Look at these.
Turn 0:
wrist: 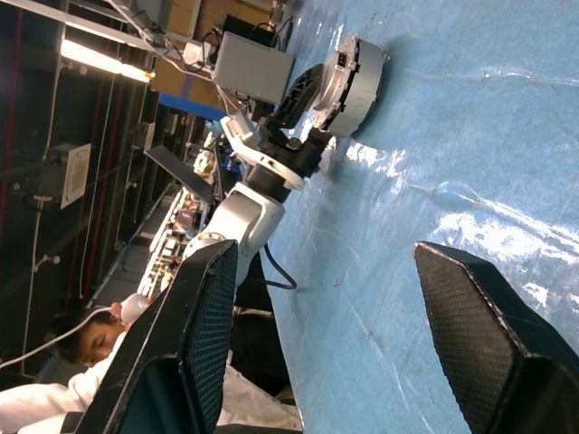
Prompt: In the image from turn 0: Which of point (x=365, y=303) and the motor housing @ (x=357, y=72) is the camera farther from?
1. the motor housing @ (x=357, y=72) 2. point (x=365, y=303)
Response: 1.

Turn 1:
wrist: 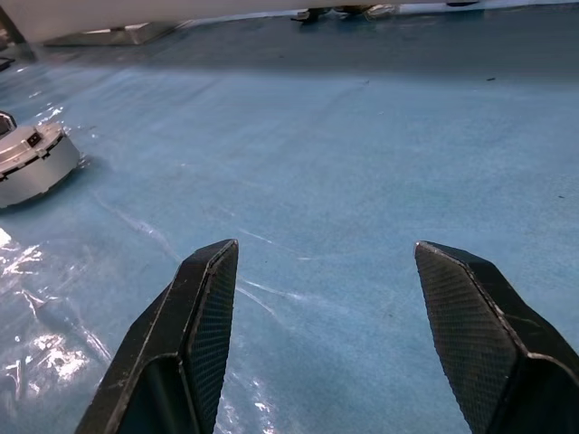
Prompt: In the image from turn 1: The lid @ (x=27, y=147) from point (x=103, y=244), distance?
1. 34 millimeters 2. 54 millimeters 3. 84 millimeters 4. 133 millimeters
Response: 4.

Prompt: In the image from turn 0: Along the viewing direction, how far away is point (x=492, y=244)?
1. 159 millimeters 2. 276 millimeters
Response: 1.

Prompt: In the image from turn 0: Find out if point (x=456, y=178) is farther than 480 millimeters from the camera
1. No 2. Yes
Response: 1.

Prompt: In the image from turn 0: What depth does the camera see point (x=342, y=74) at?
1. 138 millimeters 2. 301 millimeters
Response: 2.

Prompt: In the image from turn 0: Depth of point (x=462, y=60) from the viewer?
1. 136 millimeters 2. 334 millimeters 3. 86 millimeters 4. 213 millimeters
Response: 4.

